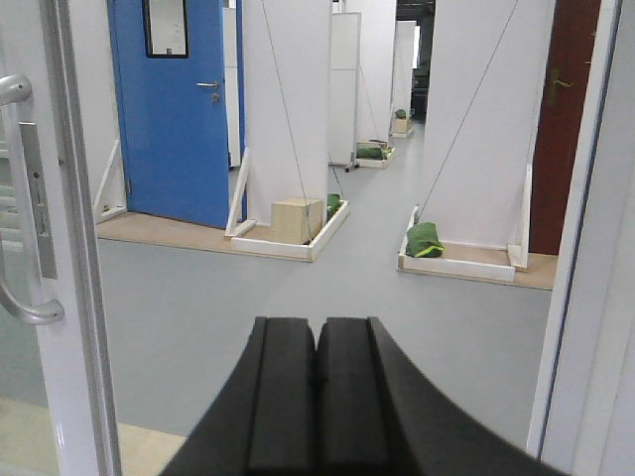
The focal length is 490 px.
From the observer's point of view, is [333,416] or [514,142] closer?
[333,416]

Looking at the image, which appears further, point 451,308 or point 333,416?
point 451,308

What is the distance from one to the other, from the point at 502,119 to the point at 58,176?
2.744 meters

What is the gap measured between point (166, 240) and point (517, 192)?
2224mm

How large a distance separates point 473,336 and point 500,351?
13.4 cm

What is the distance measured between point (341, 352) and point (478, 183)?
3.134 m

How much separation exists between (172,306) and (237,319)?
35.5 centimetres

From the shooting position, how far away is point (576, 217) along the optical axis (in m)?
0.487

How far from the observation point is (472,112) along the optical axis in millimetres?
2947

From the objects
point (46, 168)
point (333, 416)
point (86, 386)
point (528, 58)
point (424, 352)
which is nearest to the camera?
point (333, 416)

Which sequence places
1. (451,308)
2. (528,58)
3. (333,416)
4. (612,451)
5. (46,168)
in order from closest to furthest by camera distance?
(333,416)
(612,451)
(46,168)
(451,308)
(528,58)

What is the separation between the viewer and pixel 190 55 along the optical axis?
10.257 ft

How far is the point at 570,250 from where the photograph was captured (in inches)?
19.77

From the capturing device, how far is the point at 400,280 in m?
2.676

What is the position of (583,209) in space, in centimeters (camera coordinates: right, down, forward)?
(26.1, -1.3, 48.3)

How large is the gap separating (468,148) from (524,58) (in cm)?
57.7

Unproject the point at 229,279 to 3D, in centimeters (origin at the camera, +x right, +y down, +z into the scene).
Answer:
(-46.7, 30.5, 266.4)

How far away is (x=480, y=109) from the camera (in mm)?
2931

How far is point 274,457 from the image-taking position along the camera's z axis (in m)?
0.071

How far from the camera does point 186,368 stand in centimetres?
188.5

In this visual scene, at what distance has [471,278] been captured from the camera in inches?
106.66

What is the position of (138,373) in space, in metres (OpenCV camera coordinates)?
(-0.665, 0.564, 1.856)

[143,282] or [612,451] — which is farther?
[143,282]
